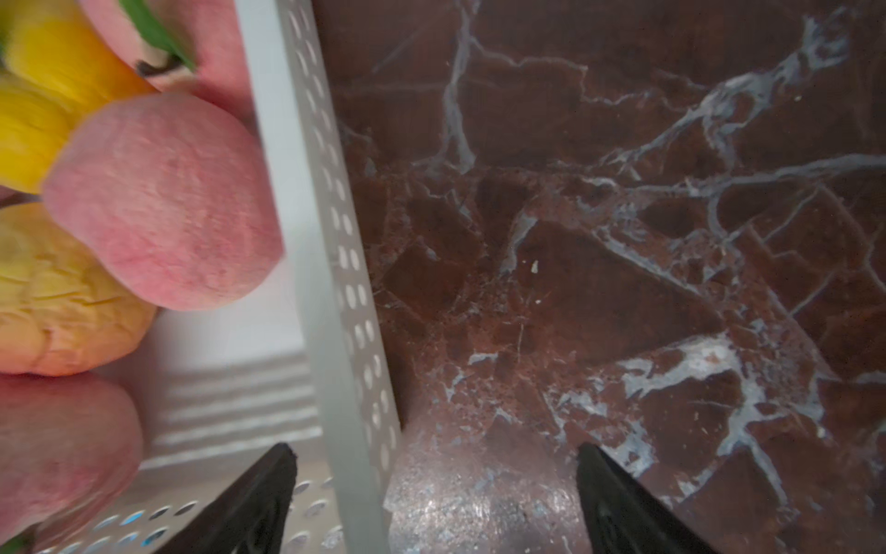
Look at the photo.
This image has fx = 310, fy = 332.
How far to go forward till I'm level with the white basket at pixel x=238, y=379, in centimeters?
6.2 cm
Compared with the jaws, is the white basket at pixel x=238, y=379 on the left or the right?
left
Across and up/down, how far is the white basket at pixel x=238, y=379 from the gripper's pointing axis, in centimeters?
10.4 cm left, then 3.1 cm down
